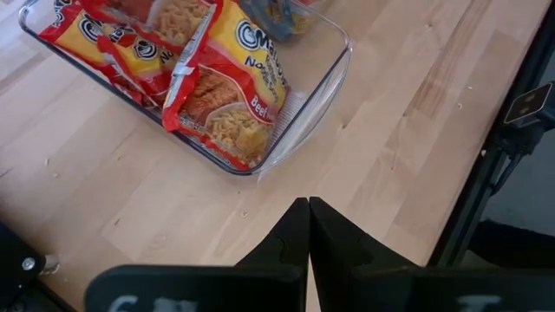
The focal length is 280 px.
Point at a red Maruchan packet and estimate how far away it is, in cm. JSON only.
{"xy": [224, 112], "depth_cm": 21.6}
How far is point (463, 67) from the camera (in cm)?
35.8
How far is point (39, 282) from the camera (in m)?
0.25
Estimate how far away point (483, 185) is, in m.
0.31
